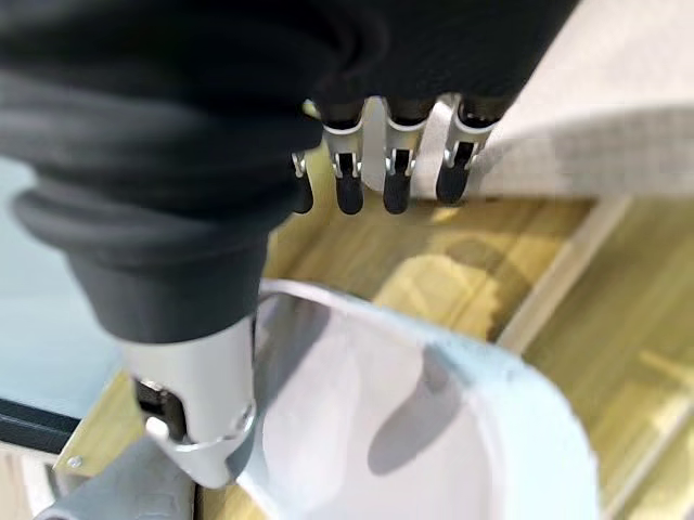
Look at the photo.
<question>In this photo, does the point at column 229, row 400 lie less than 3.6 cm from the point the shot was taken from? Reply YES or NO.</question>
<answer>NO</answer>
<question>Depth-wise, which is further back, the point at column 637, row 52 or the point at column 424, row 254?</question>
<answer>the point at column 424, row 254</answer>
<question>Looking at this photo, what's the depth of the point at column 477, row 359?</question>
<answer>approx. 8.4 cm</answer>
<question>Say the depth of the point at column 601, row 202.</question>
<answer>approx. 13.7 cm</answer>
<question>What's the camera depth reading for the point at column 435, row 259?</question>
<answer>approx. 19.1 cm</answer>
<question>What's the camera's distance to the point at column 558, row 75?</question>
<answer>approx. 14.8 cm</answer>
